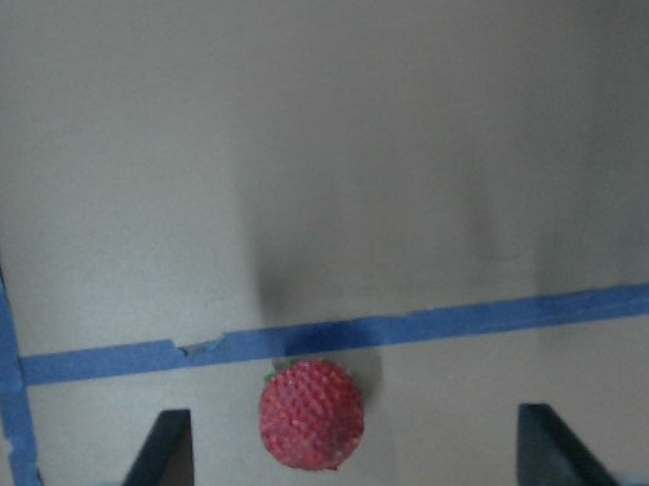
**Sideways, where's the strawberry compared to the fingertips? Reply in plain English.**
The lateral move that lines the hand up with the strawberry is 0.011 m left.

